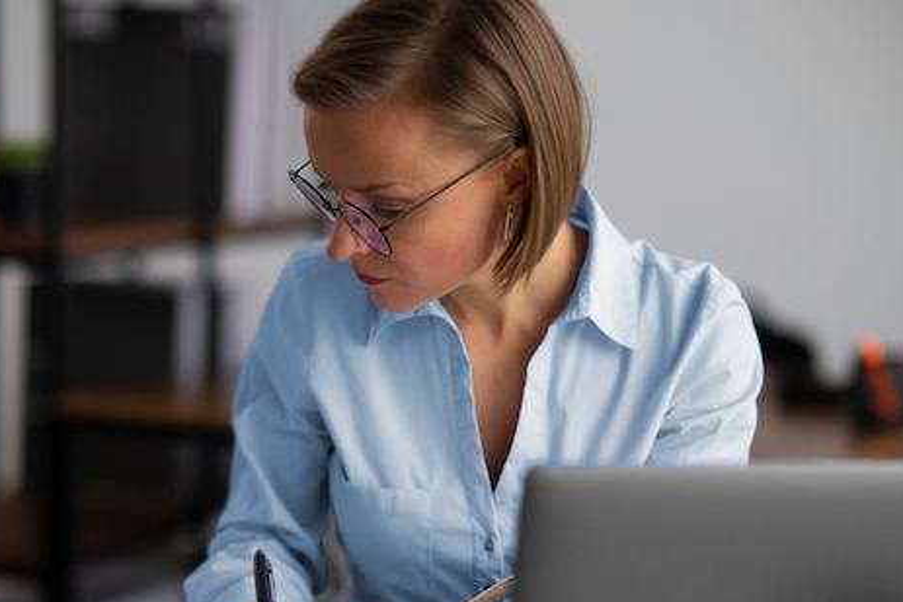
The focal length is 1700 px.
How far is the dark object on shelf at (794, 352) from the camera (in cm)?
377.5
